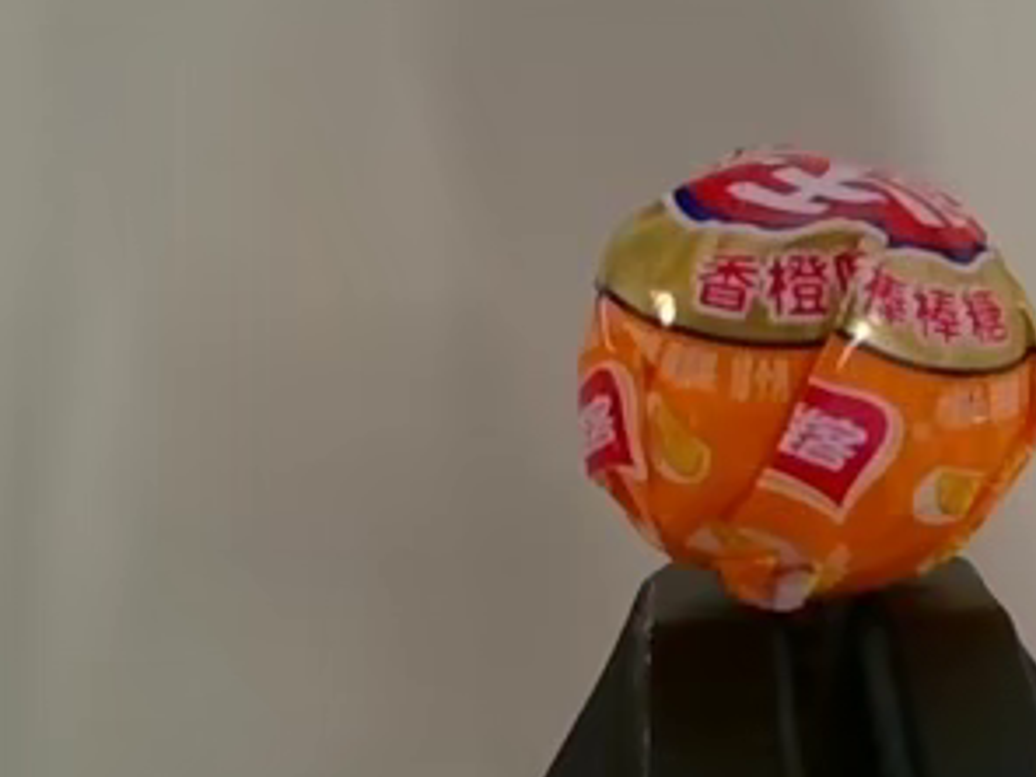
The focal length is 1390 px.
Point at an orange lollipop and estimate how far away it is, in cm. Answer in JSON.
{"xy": [810, 397], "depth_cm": 7.3}
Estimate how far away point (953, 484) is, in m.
0.076
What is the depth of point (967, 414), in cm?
7.5
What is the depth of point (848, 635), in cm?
8.0
